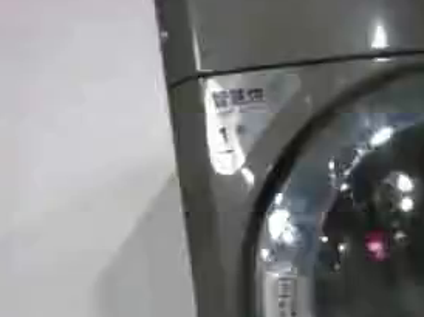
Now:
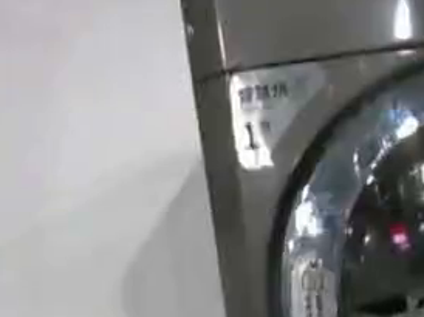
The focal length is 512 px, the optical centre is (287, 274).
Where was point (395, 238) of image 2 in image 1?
[370, 247]
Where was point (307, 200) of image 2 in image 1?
[281, 206]
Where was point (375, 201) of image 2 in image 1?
[350, 209]
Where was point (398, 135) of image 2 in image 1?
[373, 142]
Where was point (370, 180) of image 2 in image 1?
[345, 187]
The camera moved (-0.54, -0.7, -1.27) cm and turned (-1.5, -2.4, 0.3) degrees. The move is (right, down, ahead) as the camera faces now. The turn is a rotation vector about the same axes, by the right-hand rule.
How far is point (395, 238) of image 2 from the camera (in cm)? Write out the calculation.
Match in image 1: (370, 247)
Lens distortion: small
With the camera's turn undone = (370, 247) rotated by (1.5, 2.4, -0.3) degrees = (392, 233)
Parallax in y = 233 - 238 = -5 px, too small to triangulate
Depth ≈ 66.2 cm
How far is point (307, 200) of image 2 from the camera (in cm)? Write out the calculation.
Match in image 1: (281, 206)
Lens distortion: small
With the camera's turn undone = (281, 206) rotated by (1.5, 2.4, -0.3) degrees = (302, 192)
Parallax in y = 192 - 200 = -8 px, too small to triangulate
Depth ≈ 64.9 cm
